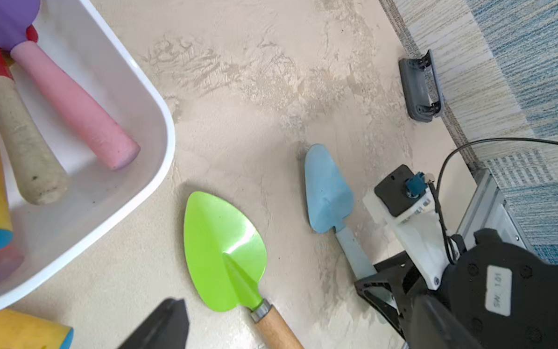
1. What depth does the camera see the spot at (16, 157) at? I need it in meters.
About 0.191 m.
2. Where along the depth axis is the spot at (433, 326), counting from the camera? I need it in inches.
Its depth is about 3.1 in.
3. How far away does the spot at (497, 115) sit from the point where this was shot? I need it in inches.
21.3 in or so.
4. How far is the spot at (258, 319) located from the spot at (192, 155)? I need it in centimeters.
approx 15.2 cm
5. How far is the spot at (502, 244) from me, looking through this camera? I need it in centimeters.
I'd estimate 18.9 cm.
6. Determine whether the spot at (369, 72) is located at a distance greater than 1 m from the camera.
no
